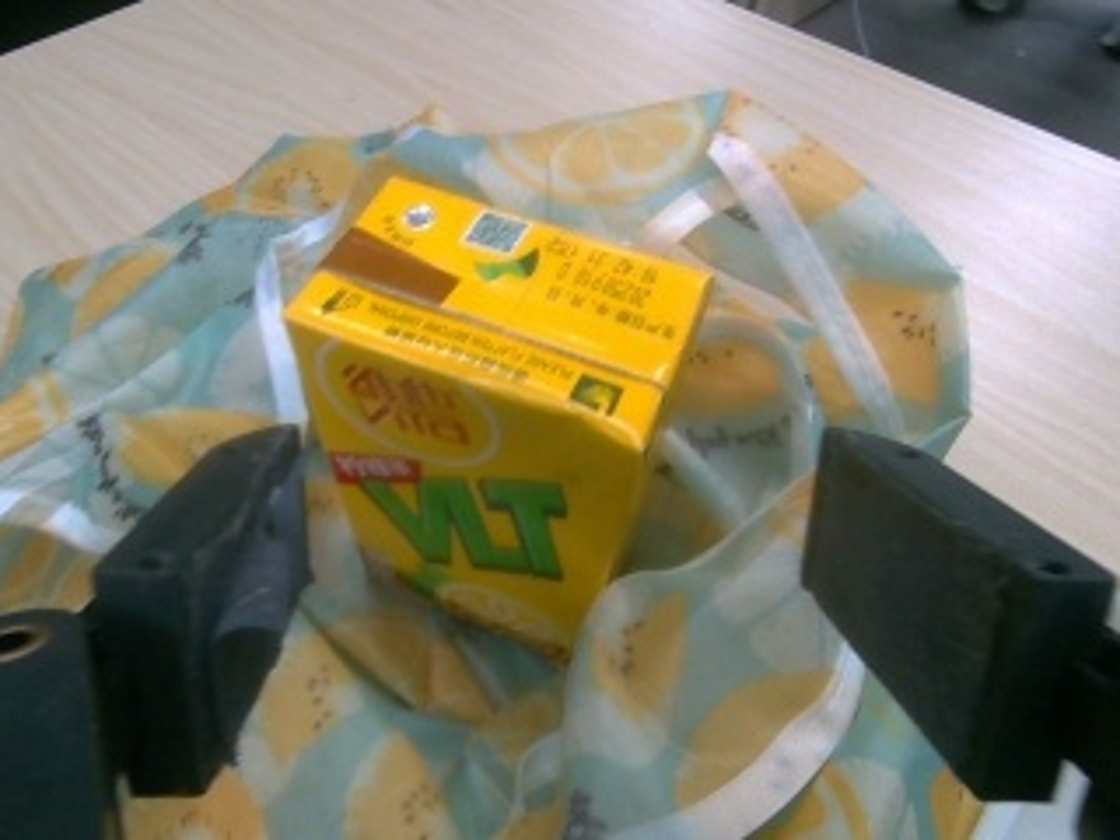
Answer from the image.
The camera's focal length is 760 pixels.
With the gripper fingers opening to 100 millimetres, is the yellow drink carton near x=495, y=330 narrow enough to fit between them? (Y/N)
Y
Compared with the yellow drink carton near x=495, y=330, is the lemon-print bag near x=712, y=726 on the right or the left in the picture?
Right
The yellow drink carton near x=495, y=330 won't move. To reach it, does the lemon-print bag near x=712, y=726 go up or down in the image?
Up
